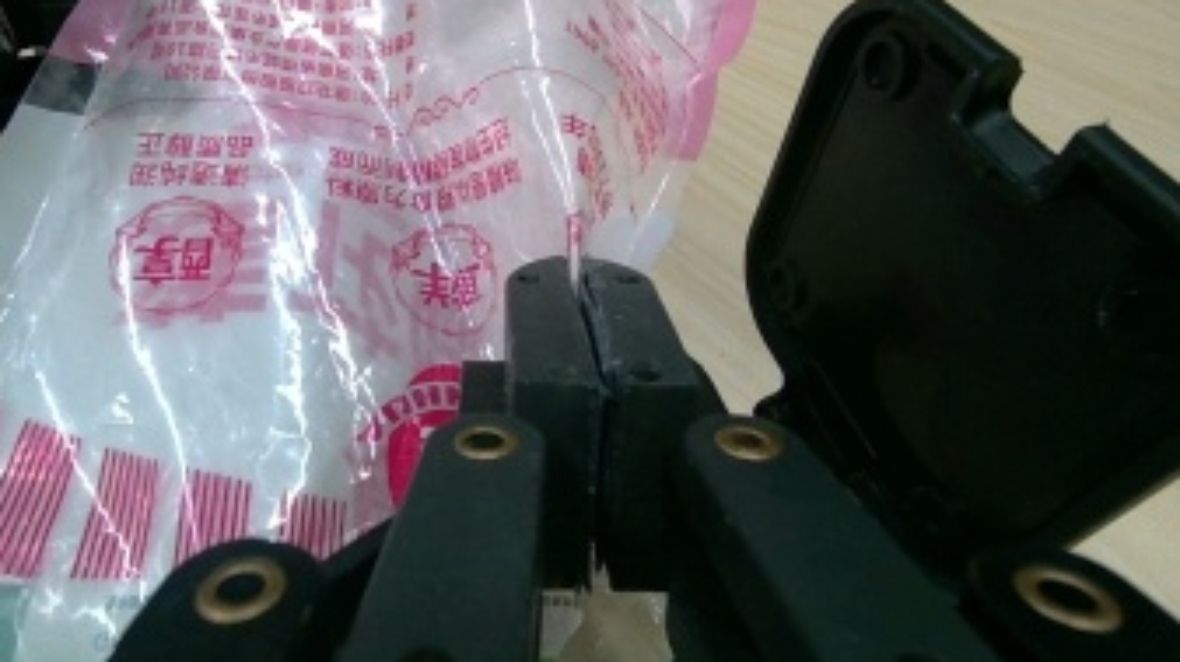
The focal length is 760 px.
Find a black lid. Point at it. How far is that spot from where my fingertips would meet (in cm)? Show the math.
Where the fingertips would meet: at (566, 317), depth ~ 11.2 cm
Black lid: at (999, 285), depth ~ 9.7 cm
Forward = object depth - fingertip depth = 9.7 - 11.2 = -1.5 cm
Right of the fingertips ~ 5.4 cm
Down from the fingertips ~ -0.5 cm
Total distance = sqrt(forward**2 + right**2 + down**2) = sqrt((-1.5)**2 + 5.4**2 + (-0.5)**2) = 5.6 cm
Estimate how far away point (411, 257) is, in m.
0.161
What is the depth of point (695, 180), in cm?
31.1
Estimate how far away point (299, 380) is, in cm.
14.6
